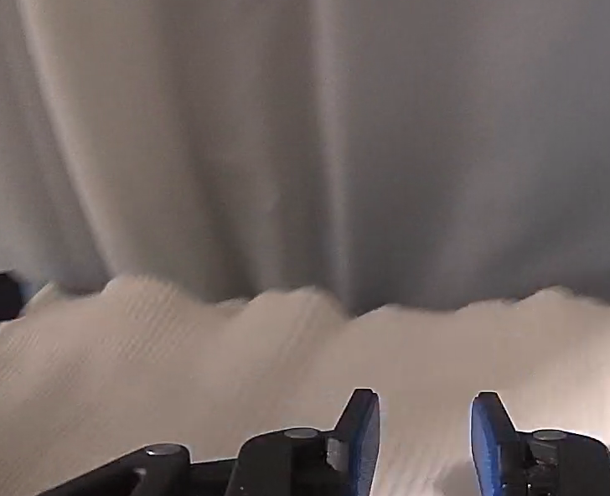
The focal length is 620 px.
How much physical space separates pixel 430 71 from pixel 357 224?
10.1 cm

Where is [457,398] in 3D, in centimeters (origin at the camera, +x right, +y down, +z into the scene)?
(5.0, 5.1, 20.4)

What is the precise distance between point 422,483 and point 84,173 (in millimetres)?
259

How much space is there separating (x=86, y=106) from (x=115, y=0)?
0.06 metres

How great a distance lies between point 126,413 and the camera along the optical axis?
23.7 centimetres

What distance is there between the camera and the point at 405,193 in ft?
1.09

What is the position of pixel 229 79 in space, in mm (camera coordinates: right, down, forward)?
(-42, -89, 326)

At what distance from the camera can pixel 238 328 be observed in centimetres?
27.2

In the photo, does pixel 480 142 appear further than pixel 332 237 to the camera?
No

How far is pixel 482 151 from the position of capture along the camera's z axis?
0.31 m

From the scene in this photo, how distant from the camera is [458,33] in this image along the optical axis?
0.27 meters

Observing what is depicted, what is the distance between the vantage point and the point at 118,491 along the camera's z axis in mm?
82

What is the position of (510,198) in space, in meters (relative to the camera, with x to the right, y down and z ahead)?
(0.108, -0.026, 0.318)

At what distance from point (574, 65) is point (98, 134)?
0.25 meters

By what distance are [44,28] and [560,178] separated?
28.0 centimetres

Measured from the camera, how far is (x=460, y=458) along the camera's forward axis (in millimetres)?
181

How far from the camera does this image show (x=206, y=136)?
0.35 metres

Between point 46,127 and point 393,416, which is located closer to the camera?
point 393,416

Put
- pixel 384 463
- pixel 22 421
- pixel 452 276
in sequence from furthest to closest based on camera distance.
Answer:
pixel 452 276 → pixel 22 421 → pixel 384 463

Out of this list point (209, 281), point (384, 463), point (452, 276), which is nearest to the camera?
point (384, 463)

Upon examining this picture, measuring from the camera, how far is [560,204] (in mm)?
310

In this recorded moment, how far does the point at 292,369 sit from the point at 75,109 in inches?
7.46

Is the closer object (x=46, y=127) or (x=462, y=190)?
(x=462, y=190)
